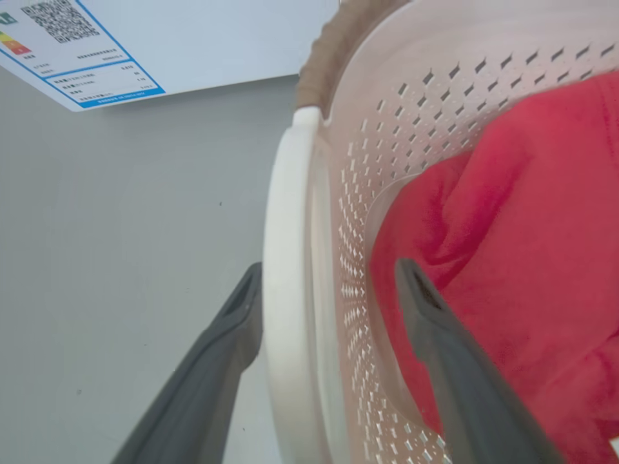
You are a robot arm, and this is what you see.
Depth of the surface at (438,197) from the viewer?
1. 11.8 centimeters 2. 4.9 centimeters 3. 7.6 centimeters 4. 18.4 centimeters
4
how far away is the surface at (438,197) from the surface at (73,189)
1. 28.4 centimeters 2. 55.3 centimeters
1
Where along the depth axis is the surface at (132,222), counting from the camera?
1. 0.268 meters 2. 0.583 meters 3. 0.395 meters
1
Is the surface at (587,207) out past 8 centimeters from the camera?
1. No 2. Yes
2
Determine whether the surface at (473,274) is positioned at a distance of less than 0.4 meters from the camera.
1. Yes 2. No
1
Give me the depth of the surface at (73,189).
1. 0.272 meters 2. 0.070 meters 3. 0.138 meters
1
